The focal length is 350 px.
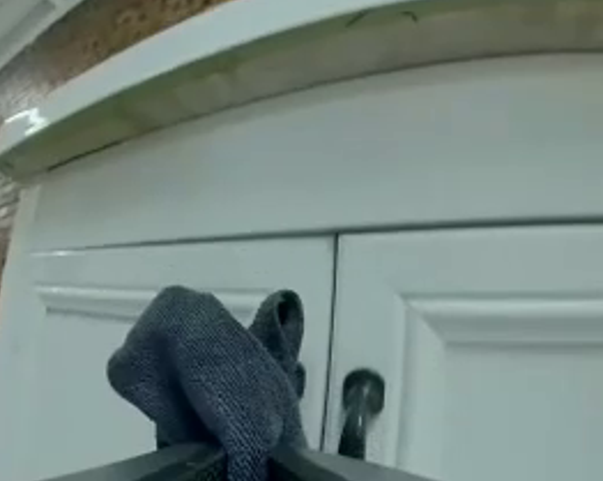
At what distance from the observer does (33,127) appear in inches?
9.95

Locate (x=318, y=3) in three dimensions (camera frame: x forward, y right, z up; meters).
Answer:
(0.168, 0.012, 0.125)

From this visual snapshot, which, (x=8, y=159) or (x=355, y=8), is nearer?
(x=355, y=8)

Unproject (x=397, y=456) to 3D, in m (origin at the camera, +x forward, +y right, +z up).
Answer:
(0.135, 0.044, -0.092)

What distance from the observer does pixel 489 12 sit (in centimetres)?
14.8

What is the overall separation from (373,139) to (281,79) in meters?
0.068

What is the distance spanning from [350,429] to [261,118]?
18.1 centimetres

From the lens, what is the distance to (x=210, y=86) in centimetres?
20.9

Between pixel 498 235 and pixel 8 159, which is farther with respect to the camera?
pixel 8 159

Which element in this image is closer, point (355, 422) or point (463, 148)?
point (355, 422)

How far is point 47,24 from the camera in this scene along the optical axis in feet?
6.469

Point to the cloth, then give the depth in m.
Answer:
(219, 415), 0.096 m

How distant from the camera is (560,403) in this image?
12.1 cm

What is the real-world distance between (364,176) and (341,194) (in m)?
0.015

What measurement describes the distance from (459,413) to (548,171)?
0.115m

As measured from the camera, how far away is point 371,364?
151 mm

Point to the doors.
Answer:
[597, 415]

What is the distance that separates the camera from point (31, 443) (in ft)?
0.696

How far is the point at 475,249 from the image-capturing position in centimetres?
15.0
